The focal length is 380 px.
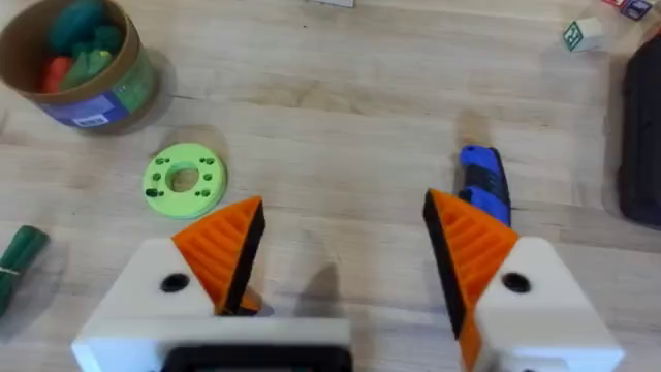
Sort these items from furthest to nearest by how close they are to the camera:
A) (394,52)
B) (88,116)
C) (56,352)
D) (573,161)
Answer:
(394,52) → (573,161) → (88,116) → (56,352)

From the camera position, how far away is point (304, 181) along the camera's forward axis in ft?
1.45

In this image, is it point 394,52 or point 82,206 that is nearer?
point 82,206

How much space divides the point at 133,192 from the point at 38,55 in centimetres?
19.0

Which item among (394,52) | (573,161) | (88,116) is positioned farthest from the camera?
(394,52)

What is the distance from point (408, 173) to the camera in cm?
44.6

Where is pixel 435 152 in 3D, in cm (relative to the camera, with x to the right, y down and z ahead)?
(12.1, -3.4, 45.5)

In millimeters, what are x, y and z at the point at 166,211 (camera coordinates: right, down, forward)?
(-181, 33, 408)

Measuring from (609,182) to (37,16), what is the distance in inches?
26.60

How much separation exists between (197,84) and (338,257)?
0.29m

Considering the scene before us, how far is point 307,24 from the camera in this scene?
0.53m

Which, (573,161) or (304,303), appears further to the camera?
(573,161)

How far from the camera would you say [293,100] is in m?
0.48

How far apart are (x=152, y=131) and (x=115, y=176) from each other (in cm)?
6.8

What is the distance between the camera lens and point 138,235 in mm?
417

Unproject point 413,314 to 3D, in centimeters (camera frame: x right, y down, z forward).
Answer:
(8.1, 13.8, 38.9)

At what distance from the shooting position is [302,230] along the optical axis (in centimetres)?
42.0

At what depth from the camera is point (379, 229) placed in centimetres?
42.1

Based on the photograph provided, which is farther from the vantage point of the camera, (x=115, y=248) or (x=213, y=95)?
(x=213, y=95)

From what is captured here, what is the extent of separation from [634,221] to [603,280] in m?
0.08

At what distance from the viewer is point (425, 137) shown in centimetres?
46.2

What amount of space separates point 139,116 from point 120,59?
8.9cm

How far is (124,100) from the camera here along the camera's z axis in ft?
1.40
